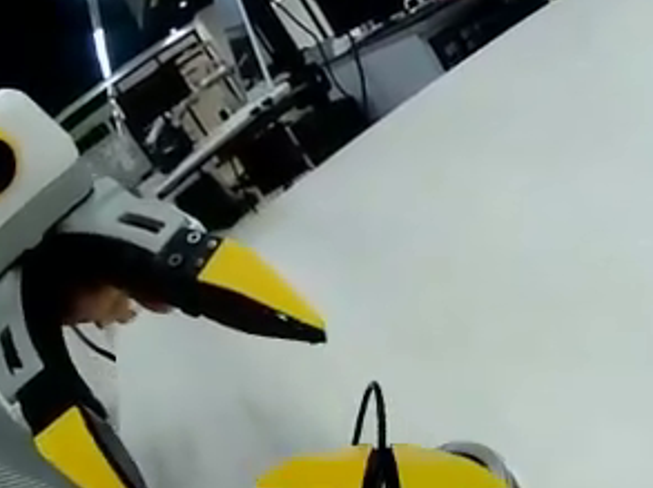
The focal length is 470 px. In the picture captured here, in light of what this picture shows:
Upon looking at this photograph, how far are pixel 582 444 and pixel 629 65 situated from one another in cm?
38.0

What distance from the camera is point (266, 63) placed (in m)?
0.684

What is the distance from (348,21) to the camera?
2.425m

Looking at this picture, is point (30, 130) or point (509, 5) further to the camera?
point (509, 5)

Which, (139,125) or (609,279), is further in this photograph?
(139,125)

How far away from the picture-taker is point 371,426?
20.6 centimetres

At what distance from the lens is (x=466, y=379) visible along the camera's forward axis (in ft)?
0.645

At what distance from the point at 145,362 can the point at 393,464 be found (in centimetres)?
39.3

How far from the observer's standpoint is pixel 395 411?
0.676 ft

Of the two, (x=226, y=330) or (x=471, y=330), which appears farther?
(x=226, y=330)

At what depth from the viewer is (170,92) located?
11.042ft

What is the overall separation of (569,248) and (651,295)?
6.3 cm

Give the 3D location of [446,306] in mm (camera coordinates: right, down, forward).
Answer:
(65, 34, 248)

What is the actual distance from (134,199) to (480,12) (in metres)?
2.060

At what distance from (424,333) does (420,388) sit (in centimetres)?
3.8

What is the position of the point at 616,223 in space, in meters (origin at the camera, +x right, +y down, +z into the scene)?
(0.151, -0.009, 0.214)

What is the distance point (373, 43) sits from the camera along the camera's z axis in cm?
211.3

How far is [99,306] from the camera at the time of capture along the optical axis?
0.226 m

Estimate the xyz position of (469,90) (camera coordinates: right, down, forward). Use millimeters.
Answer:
(182, -198, 565)

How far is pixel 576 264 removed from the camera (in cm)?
21.1

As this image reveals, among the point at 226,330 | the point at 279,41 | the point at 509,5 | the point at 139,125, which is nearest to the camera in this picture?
the point at 226,330

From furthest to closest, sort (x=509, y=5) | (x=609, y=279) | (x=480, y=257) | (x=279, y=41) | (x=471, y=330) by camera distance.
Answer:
(x=509, y=5), (x=279, y=41), (x=480, y=257), (x=471, y=330), (x=609, y=279)

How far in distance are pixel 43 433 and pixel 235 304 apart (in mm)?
82
